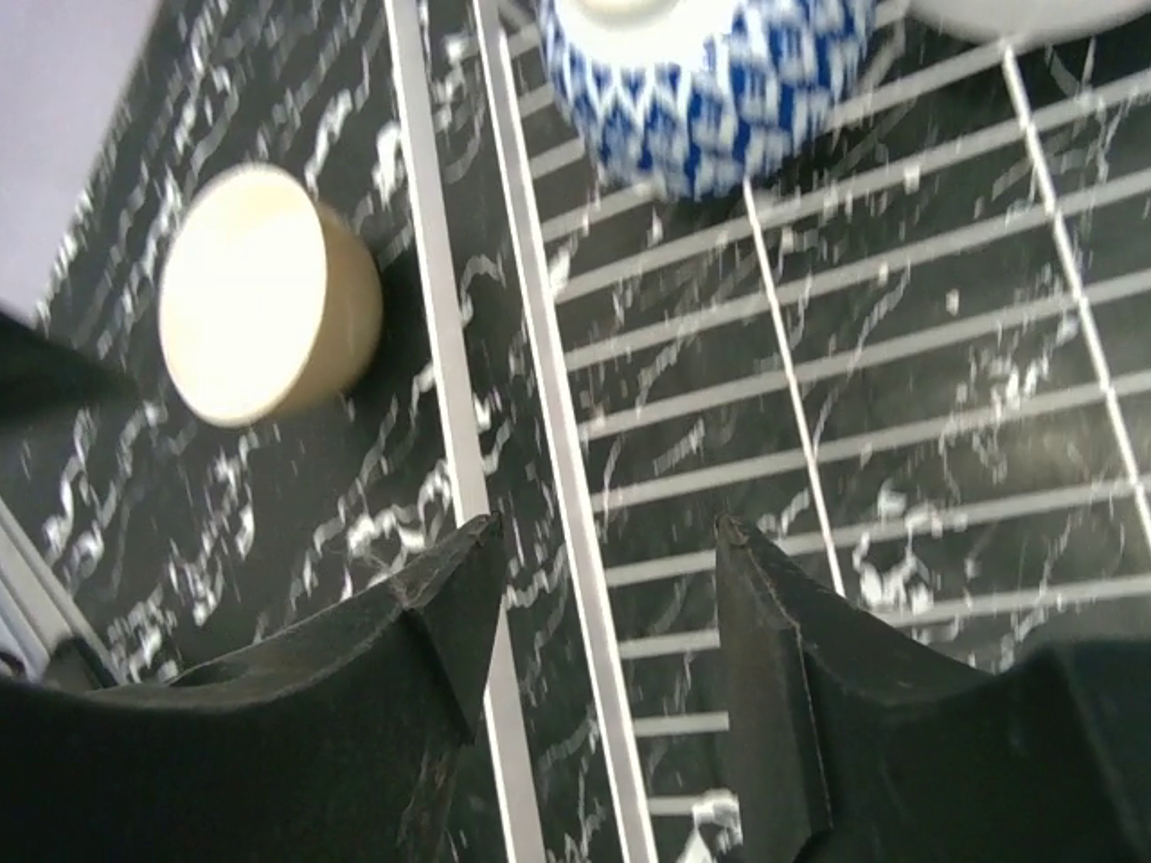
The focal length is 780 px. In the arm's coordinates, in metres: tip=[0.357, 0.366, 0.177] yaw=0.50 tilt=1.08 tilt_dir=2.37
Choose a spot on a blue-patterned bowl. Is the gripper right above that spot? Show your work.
Blue-patterned bowl: at (698, 81)
Going straight down, the gripper lands at: (822, 536)
Offset right in the picture ≈ -0.006 m
Offset up in the picture ≈ 0.131 m
Picture right, in the arm's axes = (cos(yaw), sin(yaw)) = (cos(0.50), sin(0.50)) = (0.878, 0.479)
Picture up, in the arm's axes = (-sin(yaw), cos(yaw)) = (-0.479, 0.878)
Move = offset right · picture right + offset up · picture up = -0.006 · (0.878, 0.479) + 0.131 · (-0.479, 0.878) = (-0.068, 0.112) m
New position = tip + move = (0.357, 0.366) + (-0.068, 0.112) = (0.289, 0.478) m
Distance to move = √((-0.068)² + 0.112²) = 0.131 m
Lined up (within 0.02 m)? 0.131 ≥ 0.02, so no
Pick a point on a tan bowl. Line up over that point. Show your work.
Tan bowl: at (270, 315)
Going straight down, the gripper lands at: (822, 536)
Offset right in the picture ≈ -0.257 m
Offset up in the picture ≈ 0.110 m
Picture right, in the arm's axes = (cos(yaw), sin(yaw)) = (cos(0.50), sin(0.50)) = (0.878, 0.479)
Picture up, in the arm's axes = (-sin(yaw), cos(yaw)) = (-0.479, 0.878)
Move = offset right · picture right + offset up · picture up = -0.257 · (0.878, 0.479) + 0.110 · (-0.479, 0.878) = (-0.278, -0.027) m
New position = tip + move = (0.357, 0.366) + (-0.278, -0.027) = (0.079, 0.339) m
Distance to move = √((-0.278)² + (-0.027)²) = 0.279 m
Lined up before the move (within 0.02 m)? 0.279 ≥ 0.02, so no
